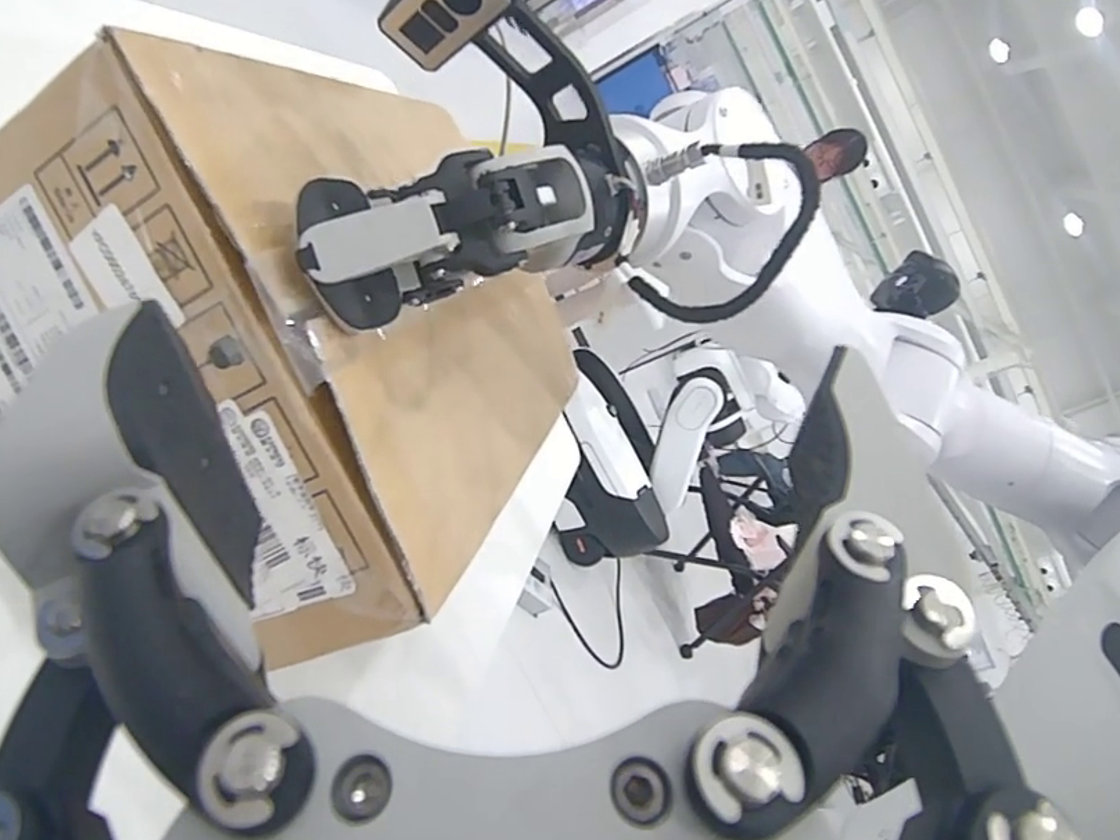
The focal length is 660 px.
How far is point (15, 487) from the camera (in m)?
0.074
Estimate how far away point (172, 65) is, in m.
0.240
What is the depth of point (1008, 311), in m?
5.868
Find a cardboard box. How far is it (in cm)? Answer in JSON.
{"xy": [155, 172], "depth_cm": 22.5}
